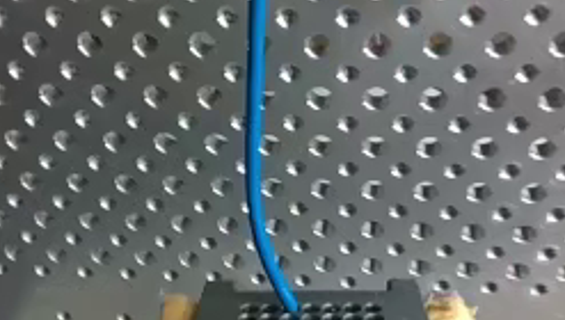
distance camera to the surface at (200,280): 0.306 meters.
Distance (the surface at (243,104), the surface at (200,280)): 0.094 meters.
the surface at (456,227) / the surface at (458,286) distance: 0.033 meters.
the surface at (49,113)–the surface at (126,229) distance: 0.059 meters.
distance camera to the surface at (243,104): 0.252 meters.
